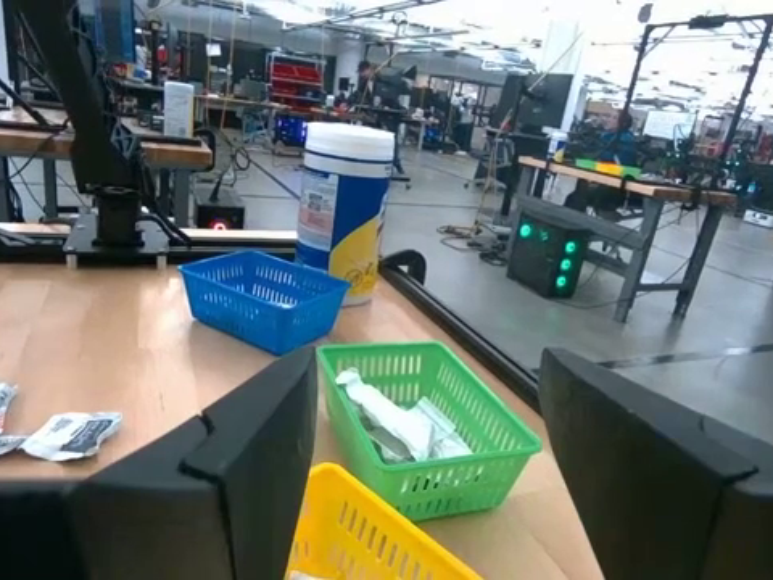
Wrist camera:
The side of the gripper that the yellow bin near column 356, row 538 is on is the left.
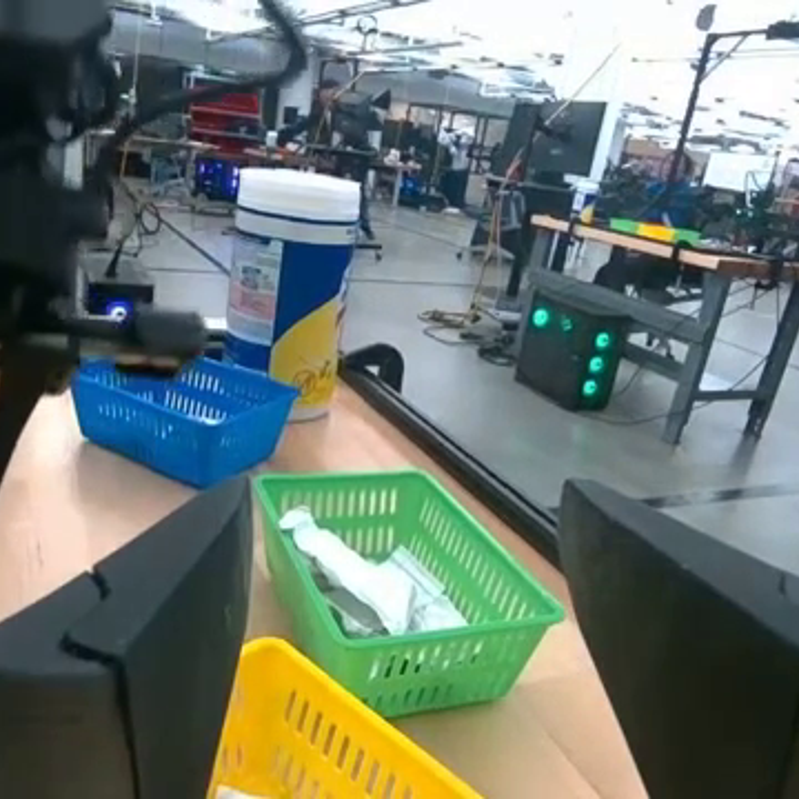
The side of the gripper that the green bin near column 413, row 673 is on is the right.
